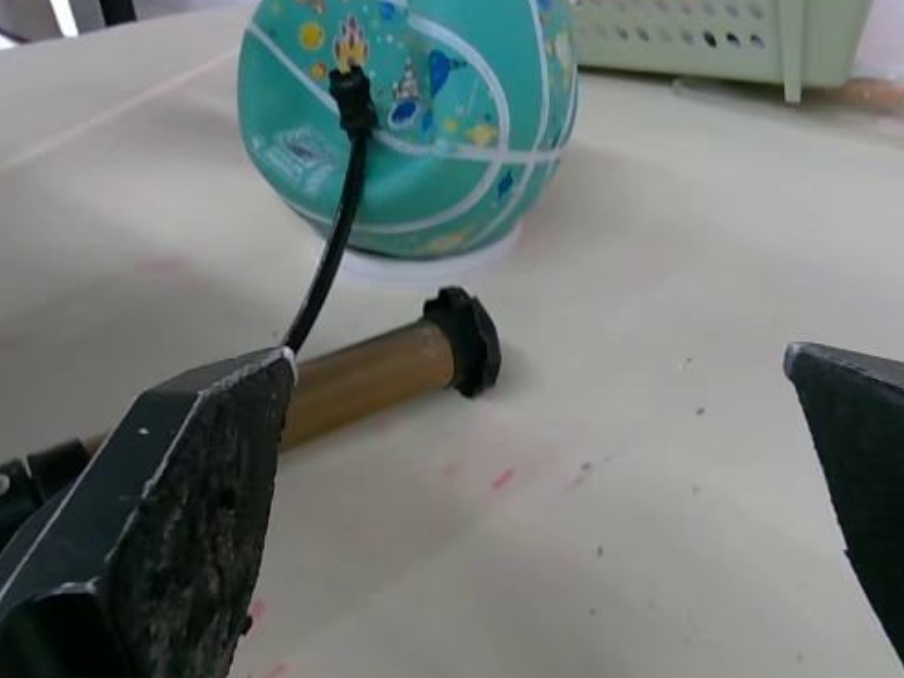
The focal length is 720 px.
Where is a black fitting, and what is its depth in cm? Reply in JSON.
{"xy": [462, 318], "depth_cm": 28.1}
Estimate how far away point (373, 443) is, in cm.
27.7
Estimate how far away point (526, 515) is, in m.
0.249
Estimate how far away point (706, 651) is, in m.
0.206
